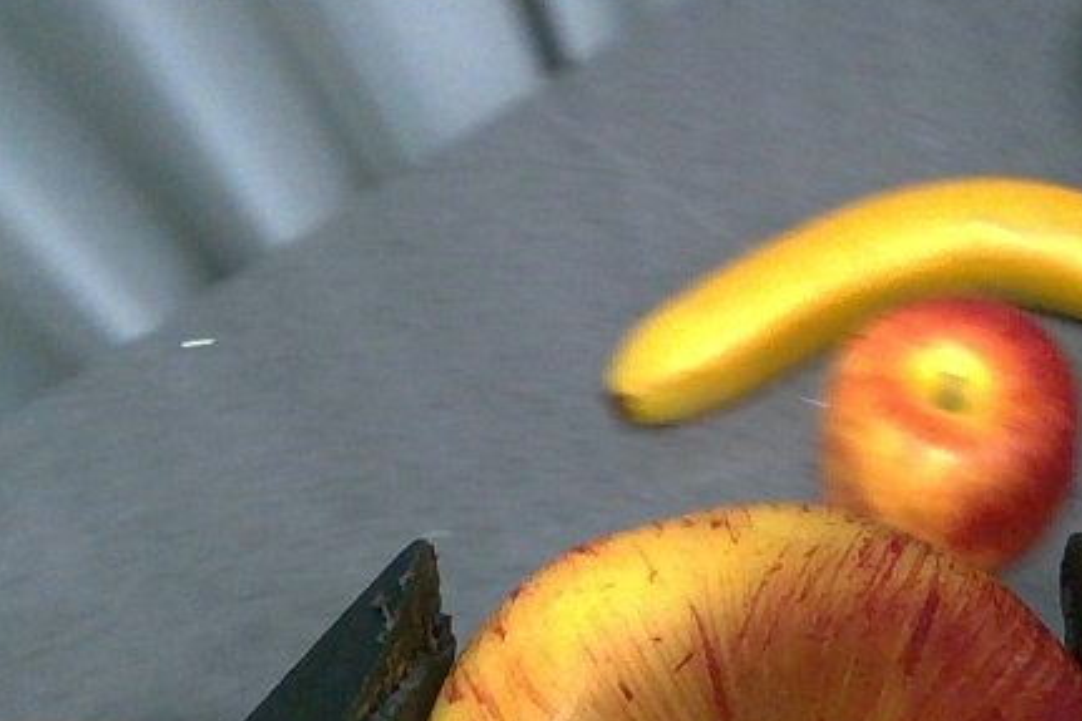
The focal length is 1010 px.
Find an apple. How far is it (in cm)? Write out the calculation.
Location: (950, 423)
Edge pixels: (831, 366), (1074, 469)
Span in the image = sqrt((1074 - 831)^2 + (469 - 366)^2) = 264 px
Actual span ≈ 6.4 cm
Depth = focal length * actual span / span in the image = 1010 * 6.4 / 264 = 24.5 cm
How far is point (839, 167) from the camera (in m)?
0.416
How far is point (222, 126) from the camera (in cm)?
44.3
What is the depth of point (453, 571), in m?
0.328
